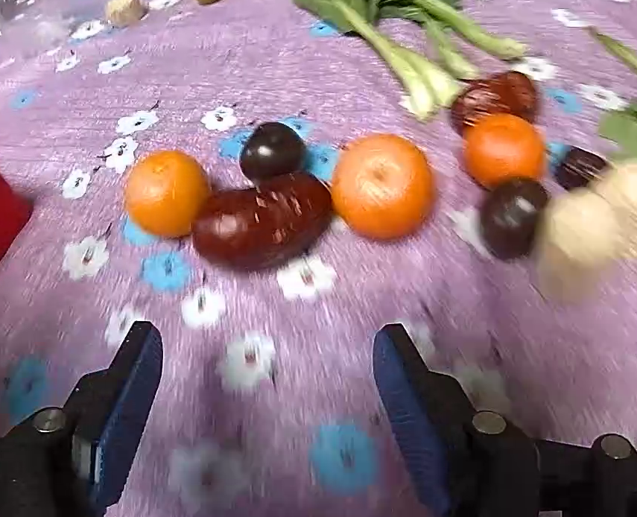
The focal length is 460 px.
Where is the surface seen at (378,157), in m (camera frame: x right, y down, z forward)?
(0.021, -0.034, 0.152)

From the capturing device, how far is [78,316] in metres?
0.166

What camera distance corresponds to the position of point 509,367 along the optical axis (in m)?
0.137

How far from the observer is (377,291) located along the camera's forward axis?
0.519 feet

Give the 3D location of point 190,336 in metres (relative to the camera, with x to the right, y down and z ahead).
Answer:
(-0.045, 0.028, 0.156)

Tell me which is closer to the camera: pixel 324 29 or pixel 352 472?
pixel 352 472

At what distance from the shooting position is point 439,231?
168mm

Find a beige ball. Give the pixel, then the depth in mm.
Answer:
(599, 220), 126 mm

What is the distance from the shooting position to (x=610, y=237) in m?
0.124

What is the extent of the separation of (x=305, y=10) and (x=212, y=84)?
0.098 meters

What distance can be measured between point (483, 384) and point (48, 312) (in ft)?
0.556

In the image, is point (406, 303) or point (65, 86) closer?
point (406, 303)

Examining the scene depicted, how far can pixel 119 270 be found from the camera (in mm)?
177

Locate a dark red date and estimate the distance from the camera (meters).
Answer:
(260, 220), 0.153 meters

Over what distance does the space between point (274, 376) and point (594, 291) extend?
11.7cm

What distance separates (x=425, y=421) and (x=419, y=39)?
0.227 m

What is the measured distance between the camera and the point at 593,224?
126 millimetres

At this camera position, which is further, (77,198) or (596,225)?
(77,198)

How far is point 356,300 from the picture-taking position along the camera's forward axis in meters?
0.157
